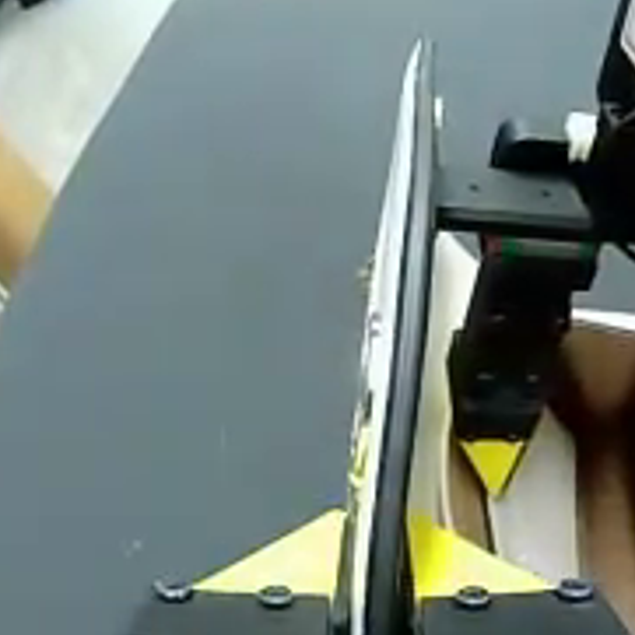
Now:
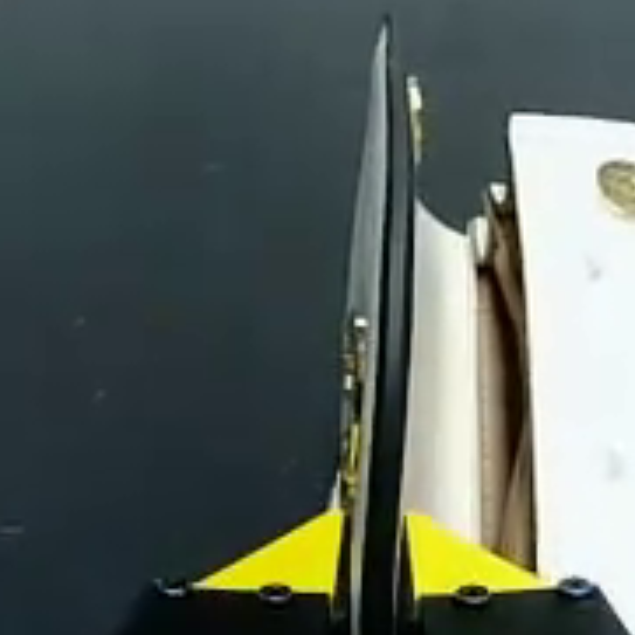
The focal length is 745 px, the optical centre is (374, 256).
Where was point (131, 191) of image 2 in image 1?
[256, 328]
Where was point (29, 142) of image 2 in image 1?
[170, 285]
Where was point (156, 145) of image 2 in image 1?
[273, 288]
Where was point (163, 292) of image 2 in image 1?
[286, 411]
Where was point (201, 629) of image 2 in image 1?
on the gripper
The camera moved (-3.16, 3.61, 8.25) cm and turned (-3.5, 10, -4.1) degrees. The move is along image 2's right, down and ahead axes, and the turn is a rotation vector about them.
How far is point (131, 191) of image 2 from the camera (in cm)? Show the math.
Same point in image 1: (256, 328)
Lens distortion: too large to triangulate
Depth by eye ≈ 30.6 cm
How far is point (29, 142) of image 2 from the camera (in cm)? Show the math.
Same point in image 1: (170, 285)
Lens distortion: too large to triangulate
Depth by eye ≈ 33.7 cm
